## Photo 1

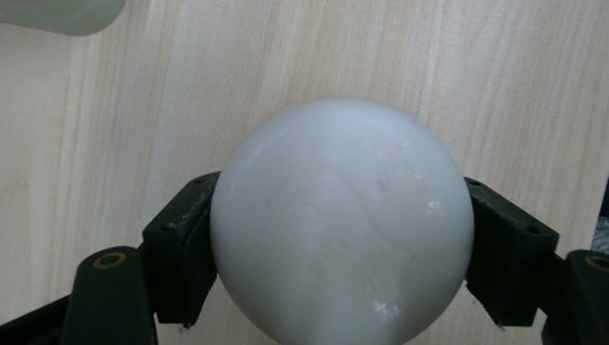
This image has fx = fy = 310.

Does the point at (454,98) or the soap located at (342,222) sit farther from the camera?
The point at (454,98)
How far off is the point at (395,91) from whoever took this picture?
Around 12.7 centimetres
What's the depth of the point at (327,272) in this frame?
Around 6.7 centimetres
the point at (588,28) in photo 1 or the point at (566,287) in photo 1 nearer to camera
The point at (566,287) in photo 1
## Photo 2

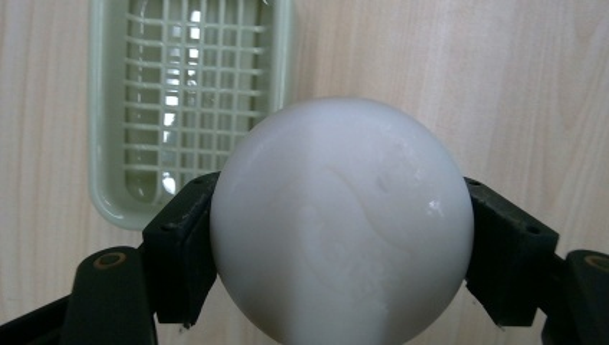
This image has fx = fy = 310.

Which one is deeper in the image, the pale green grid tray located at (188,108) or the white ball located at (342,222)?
The pale green grid tray
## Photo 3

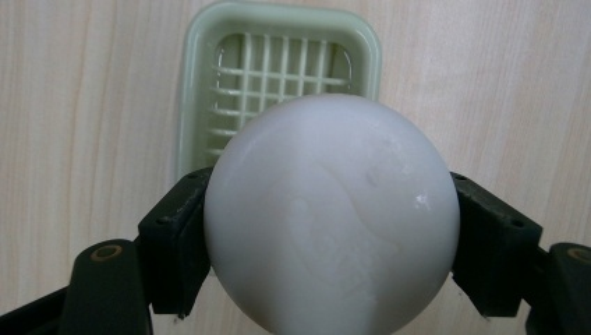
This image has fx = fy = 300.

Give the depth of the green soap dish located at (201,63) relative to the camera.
Around 13.3 centimetres
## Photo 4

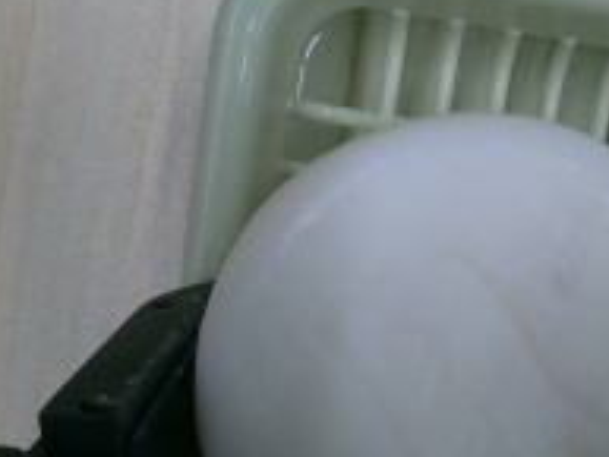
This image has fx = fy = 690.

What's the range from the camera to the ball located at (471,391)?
Around 6.5 centimetres
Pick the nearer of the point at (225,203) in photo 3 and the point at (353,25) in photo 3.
The point at (225,203) in photo 3
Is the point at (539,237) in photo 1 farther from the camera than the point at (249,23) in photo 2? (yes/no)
No
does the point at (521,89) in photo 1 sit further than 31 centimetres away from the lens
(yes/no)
No
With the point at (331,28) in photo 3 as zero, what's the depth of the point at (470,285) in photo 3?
Around -5.5 centimetres
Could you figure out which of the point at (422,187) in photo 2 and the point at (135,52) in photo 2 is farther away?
The point at (135,52) in photo 2
